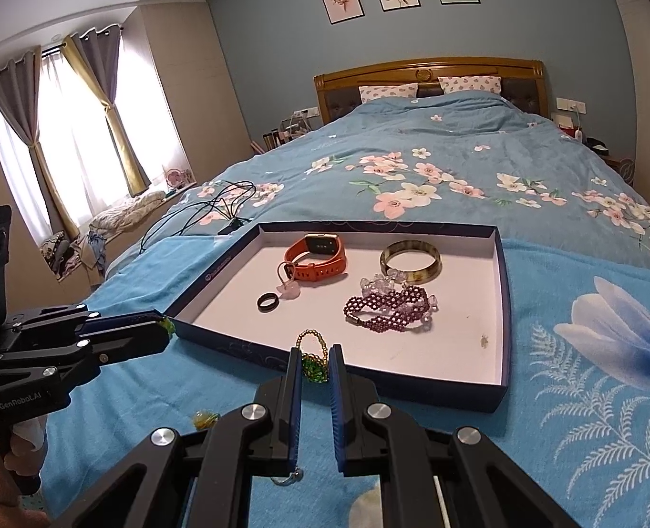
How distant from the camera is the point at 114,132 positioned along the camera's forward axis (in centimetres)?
184.6

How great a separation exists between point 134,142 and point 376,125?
6.736ft

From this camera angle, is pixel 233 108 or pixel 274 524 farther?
pixel 233 108

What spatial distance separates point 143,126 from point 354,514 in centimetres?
287.4

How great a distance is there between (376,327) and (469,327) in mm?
76

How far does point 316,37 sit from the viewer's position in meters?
1.916

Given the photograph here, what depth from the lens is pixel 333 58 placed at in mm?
1997

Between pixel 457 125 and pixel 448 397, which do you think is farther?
pixel 457 125

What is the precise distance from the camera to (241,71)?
2389 mm

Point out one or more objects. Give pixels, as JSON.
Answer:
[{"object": "thin silver ring", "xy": [291, 479]}]

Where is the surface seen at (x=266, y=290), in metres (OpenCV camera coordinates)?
(-0.062, 0.028, 0.309)

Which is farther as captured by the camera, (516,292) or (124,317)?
(516,292)

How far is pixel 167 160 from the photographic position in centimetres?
234.5

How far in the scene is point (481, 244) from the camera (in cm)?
27.2

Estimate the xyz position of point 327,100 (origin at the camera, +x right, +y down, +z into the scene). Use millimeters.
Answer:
(32, -1364, 2169)

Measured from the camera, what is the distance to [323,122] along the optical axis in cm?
230.1

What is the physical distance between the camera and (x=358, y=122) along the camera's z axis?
5.216 feet

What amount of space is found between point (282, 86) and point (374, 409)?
2.857 m
